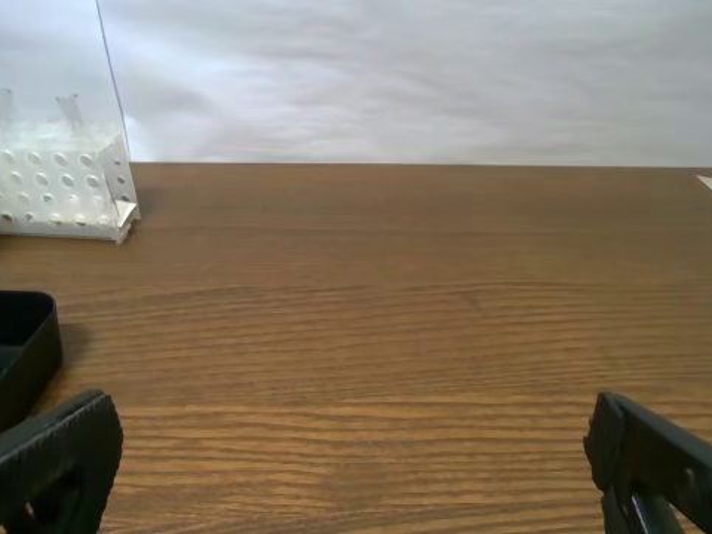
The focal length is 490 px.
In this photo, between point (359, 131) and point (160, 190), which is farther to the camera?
point (359, 131)

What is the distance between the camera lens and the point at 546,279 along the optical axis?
43.2 cm

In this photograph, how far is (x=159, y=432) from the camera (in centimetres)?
28.2

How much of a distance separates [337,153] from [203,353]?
35.4 cm

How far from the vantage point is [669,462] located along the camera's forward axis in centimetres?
7.0

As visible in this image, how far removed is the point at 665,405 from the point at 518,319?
0.113m

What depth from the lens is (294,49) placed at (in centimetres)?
53.9

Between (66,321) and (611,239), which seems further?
(611,239)

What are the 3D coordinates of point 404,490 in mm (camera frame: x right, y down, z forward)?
(26, 121, 260)

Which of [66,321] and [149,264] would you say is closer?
[66,321]

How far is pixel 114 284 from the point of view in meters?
0.394

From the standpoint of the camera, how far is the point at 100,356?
328mm

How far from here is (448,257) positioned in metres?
0.454

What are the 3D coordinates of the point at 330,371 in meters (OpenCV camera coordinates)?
(-0.018, 0.071, 0.328)

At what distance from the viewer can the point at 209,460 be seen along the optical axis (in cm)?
26.9

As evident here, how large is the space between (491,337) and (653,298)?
0.544 feet

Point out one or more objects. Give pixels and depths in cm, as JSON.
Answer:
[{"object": "rack", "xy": [21, 187], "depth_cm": 41.5}]

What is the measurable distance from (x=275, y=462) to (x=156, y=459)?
0.066 m
